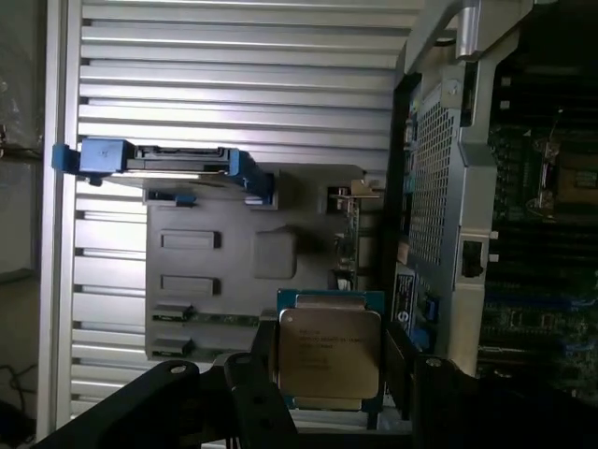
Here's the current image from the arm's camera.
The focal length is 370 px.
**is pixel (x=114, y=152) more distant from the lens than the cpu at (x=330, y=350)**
Yes.

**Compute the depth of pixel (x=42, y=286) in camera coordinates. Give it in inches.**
15.4

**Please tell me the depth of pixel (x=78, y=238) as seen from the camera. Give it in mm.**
387

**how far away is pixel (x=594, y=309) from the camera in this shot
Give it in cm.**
34.0

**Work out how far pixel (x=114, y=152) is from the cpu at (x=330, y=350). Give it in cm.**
17.1

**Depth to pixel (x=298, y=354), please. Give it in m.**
0.137

